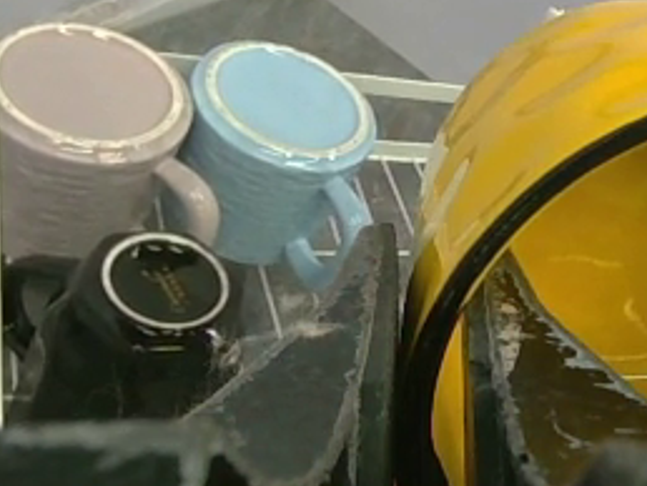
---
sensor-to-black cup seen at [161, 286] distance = 37.7 centimeters
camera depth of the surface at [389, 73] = 81.9 centimeters
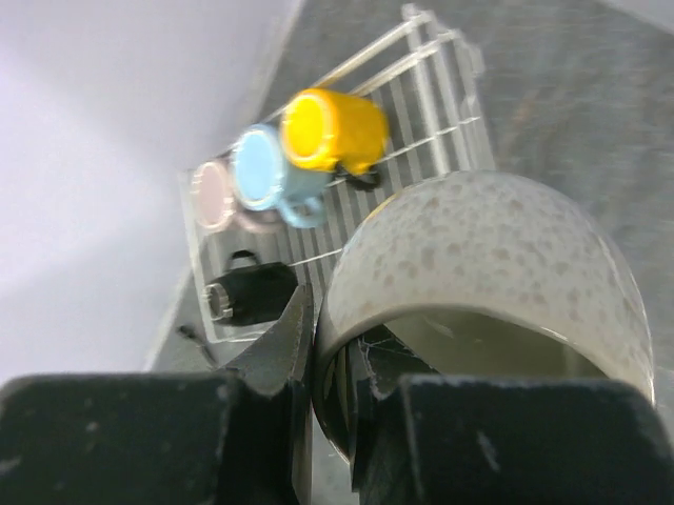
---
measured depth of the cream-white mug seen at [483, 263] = 9.2 centimeters
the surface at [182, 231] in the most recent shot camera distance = 78.3 centimeters
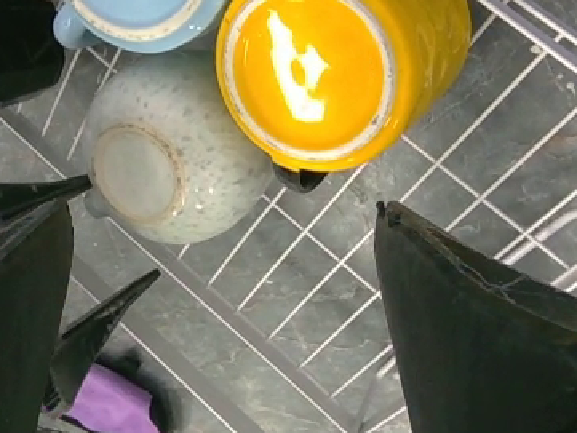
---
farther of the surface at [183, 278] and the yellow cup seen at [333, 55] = the surface at [183, 278]
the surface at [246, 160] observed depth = 28.7 centimeters
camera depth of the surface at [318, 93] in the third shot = 23.0 centimeters
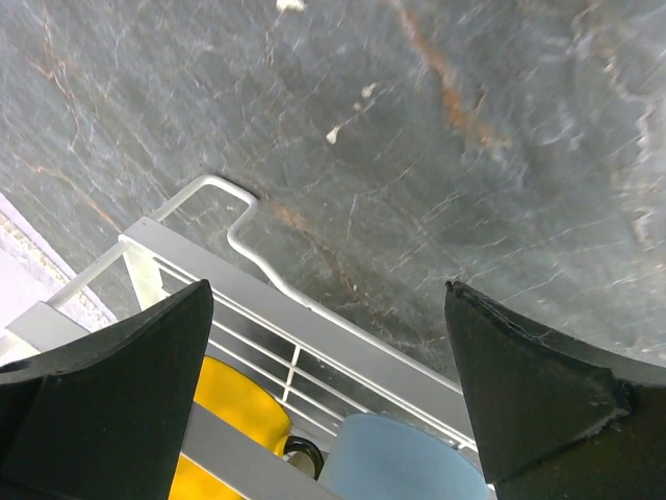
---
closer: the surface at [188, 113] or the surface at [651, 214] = the surface at [651, 214]
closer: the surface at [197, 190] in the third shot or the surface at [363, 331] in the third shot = the surface at [197, 190] in the third shot
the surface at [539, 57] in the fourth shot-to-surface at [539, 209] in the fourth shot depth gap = 2.8 centimeters
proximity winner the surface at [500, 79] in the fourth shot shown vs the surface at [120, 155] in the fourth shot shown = the surface at [500, 79] in the fourth shot shown
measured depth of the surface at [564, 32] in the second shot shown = 37.7 centimeters
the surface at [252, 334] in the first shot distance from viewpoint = 57.0 centimeters
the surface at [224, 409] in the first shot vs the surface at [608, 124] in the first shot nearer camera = the surface at [224, 409] in the first shot
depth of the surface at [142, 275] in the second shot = 80.8 centimeters
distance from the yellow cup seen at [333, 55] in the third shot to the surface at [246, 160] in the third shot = 8.1 centimeters
